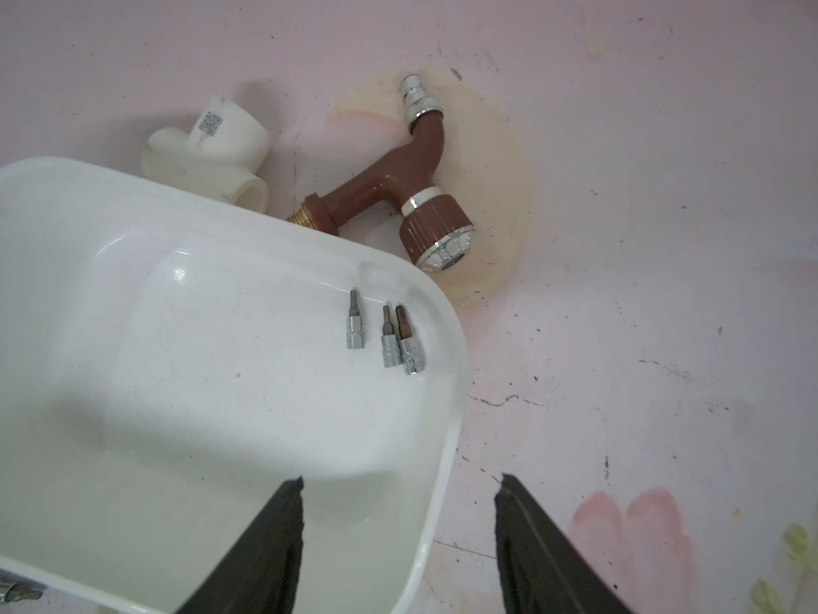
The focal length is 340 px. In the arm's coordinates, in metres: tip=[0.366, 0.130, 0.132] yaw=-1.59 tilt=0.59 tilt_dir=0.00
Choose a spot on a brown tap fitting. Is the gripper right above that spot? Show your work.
Brown tap fitting: at (436, 228)
Spot straight below the gripper: (400, 415)
Gap right in the picture: about 0.019 m
Gap up in the picture: about 0.095 m
Picture right, in the arm's axes = (cos(yaw), sin(yaw)) = (cos(-1.59), sin(-1.59)) = (-0.019, -1.000)
Picture up, in the arm's axes = (-sin(yaw), cos(yaw)) = (1.000, -0.019)
Move = gap right * picture right + gap up * picture up = 0.019 * (-0.019, -1.000) + 0.095 * (1.000, -0.019) = (0.095, -0.021) m
New position = tip + move = (0.366, 0.130) + (0.095, -0.021) = (0.461, 0.109) m
Distance to move = sqrt(0.095^2 + (-0.021)^2) = 0.097 m
Lined up (within 0.02 m)? 0.097 >= 0.02, so no
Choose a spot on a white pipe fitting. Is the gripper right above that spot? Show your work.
White pipe fitting: at (207, 162)
Spot straight below the gripper: (400, 415)
Gap right in the picture: about -0.103 m
Gap up in the picture: about 0.129 m
Picture right, in the arm's axes = (cos(yaw), sin(yaw)) = (cos(-1.59), sin(-1.59)) = (-0.019, -1.000)
Picture up, in the arm's axes = (-sin(yaw), cos(yaw)) = (1.000, -0.019)
Move = gap right * picture right + gap up * picture up = -0.103 * (-0.019, -1.000) + 0.129 * (1.000, -0.019) = (0.131, 0.101) m
New position = tip + move = (0.366, 0.130) + (0.131, 0.101) = (0.497, 0.231) m
Distance to move = sqrt(0.131^2 + 0.101^2) = 0.165 m
Lined up (within 0.02 m)? 0.165 >= 0.02, so no
